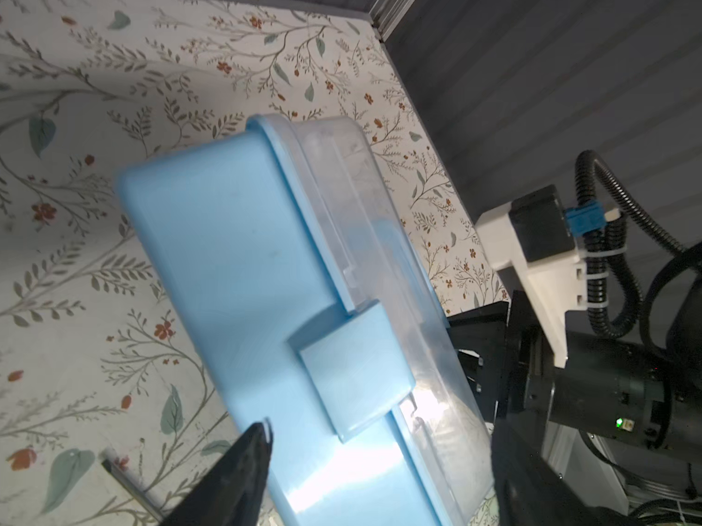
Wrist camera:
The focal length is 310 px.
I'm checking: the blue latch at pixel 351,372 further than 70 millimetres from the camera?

yes

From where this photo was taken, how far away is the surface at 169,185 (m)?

approx. 0.139 metres

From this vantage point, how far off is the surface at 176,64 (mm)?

approx. 336 millimetres

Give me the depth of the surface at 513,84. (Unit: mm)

approx. 488 millimetres

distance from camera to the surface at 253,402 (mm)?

approx. 144 millimetres

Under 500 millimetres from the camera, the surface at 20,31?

yes

